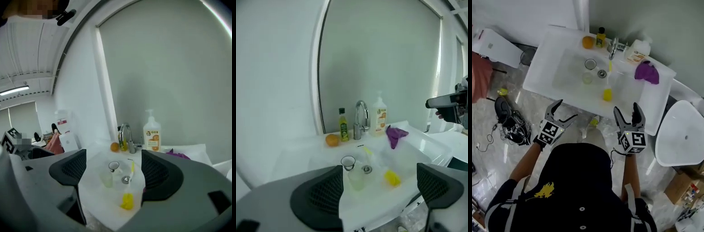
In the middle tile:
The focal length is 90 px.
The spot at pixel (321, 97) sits 594 millimetres from the camera.
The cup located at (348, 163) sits 442 millimetres from the camera.
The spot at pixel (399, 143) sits 532 millimetres from the camera.
